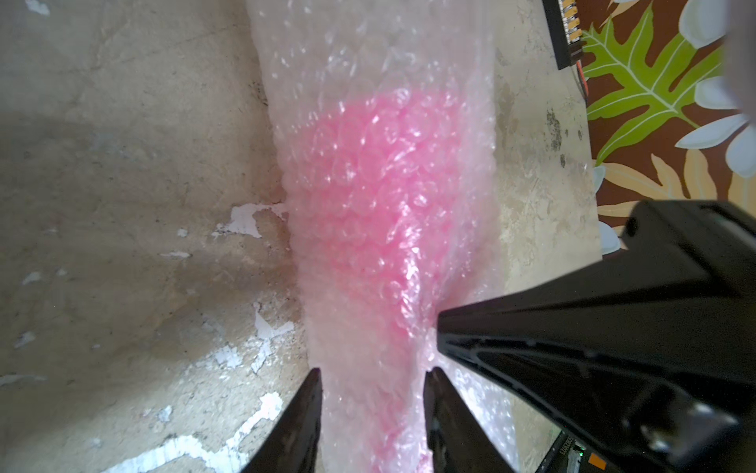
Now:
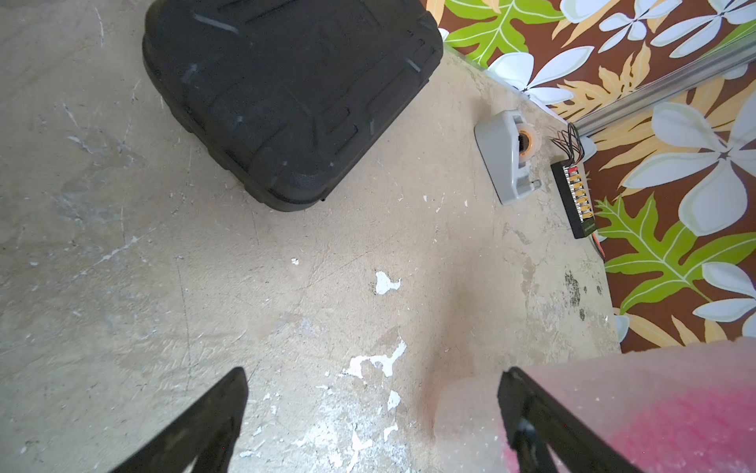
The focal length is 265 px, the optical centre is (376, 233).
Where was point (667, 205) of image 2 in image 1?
[667, 15]
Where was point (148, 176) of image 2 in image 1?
out of view
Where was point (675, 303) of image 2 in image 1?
[657, 139]
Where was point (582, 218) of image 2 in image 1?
[569, 39]
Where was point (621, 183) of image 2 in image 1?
[613, 1]
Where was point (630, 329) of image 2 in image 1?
[605, 179]
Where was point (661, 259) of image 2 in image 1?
[649, 89]
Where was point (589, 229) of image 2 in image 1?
[575, 55]
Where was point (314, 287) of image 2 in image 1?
[114, 75]
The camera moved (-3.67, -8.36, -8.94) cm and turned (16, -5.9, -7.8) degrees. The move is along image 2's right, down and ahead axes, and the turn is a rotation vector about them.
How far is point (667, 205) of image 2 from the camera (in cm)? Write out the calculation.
Match in image 1: (667, 15)
Lens distortion: small, but non-square pixels can throw off triangulation
Depth by eye ≈ 52.5 cm
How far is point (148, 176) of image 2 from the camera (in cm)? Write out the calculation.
Match in image 1: out of view, so can't triangulate
Depth by eye ≈ 17.9 cm
